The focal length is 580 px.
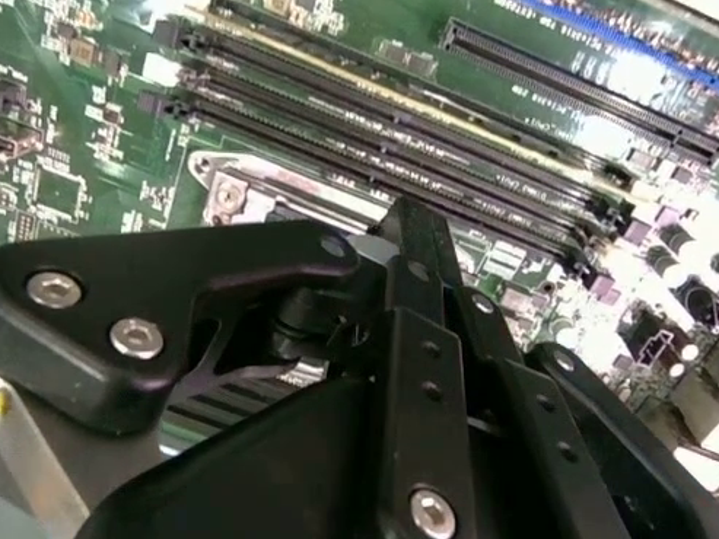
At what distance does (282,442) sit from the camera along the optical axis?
74mm

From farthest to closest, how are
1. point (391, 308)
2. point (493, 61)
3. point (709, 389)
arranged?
point (709, 389) > point (493, 61) > point (391, 308)

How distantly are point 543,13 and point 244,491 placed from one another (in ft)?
0.512

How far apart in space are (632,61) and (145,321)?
0.527 feet

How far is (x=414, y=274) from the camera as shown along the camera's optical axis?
4.73 inches

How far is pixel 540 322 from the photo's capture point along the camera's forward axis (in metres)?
0.212

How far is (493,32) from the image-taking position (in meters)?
0.171

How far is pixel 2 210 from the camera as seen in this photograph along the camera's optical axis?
0.209 metres

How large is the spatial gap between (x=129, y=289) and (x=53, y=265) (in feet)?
0.033

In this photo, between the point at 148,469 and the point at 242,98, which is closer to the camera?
the point at 148,469

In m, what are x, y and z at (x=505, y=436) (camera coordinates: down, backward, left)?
(0.027, -0.091, -0.023)

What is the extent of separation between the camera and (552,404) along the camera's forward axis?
9.4 centimetres

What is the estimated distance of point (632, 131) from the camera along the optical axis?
17.1 centimetres

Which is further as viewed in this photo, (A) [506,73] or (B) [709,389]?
(B) [709,389]

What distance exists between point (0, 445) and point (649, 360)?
197 millimetres

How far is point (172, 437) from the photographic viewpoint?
0.246 m

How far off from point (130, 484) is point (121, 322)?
0.021 m

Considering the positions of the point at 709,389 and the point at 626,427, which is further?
the point at 709,389

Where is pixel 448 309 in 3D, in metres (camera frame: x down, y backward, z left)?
(0.009, -0.125, -0.019)

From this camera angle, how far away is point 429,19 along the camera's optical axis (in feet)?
0.560

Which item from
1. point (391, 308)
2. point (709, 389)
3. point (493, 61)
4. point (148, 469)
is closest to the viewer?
point (148, 469)

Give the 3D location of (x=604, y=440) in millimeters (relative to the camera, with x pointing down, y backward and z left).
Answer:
(32, -106, -46)

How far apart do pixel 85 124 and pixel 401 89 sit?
106 millimetres
